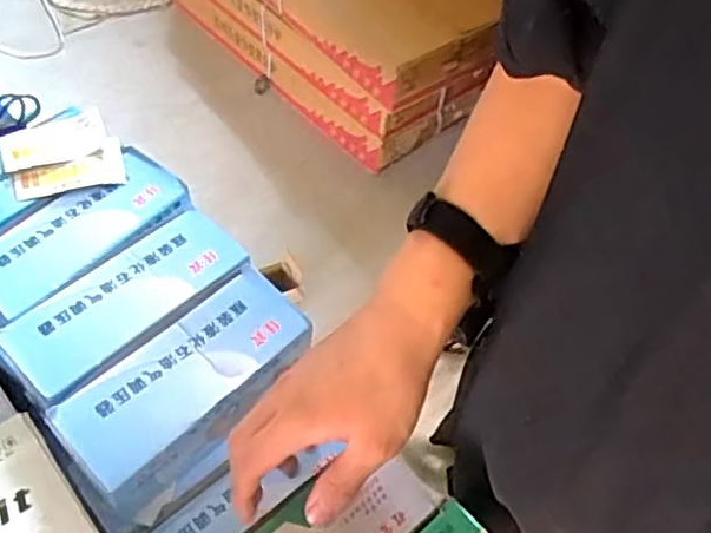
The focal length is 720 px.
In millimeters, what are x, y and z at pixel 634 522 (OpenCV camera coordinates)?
(113, 104, 297)

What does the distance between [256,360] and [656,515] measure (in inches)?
11.86

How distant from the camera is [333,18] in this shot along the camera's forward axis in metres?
1.664

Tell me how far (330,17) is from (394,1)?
15.6cm

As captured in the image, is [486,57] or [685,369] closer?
[685,369]

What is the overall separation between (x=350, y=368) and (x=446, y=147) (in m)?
1.686

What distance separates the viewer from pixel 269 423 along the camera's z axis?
40.9 centimetres

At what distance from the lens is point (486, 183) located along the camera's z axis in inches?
16.35

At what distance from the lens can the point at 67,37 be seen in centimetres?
209.4

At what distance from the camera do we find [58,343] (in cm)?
51.1

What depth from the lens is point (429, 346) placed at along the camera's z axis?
40.1 centimetres

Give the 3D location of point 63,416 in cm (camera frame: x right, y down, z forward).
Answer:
(-19.2, 9.9, 47.6)

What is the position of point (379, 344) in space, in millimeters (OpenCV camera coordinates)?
(13, 43, 397)

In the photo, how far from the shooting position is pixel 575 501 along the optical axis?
0.322 meters

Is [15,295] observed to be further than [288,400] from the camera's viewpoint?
Yes

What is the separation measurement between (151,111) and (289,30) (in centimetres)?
50.0

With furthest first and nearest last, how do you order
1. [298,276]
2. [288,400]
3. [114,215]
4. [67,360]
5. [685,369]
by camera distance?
[298,276]
[114,215]
[67,360]
[288,400]
[685,369]

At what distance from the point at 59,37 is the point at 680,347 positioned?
219.0 centimetres

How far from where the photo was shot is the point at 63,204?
59.0 centimetres

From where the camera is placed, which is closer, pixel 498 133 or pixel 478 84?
pixel 498 133

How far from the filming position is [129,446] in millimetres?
475

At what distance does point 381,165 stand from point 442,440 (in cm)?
143.2

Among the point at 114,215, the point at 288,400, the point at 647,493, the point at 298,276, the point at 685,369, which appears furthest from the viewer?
the point at 298,276
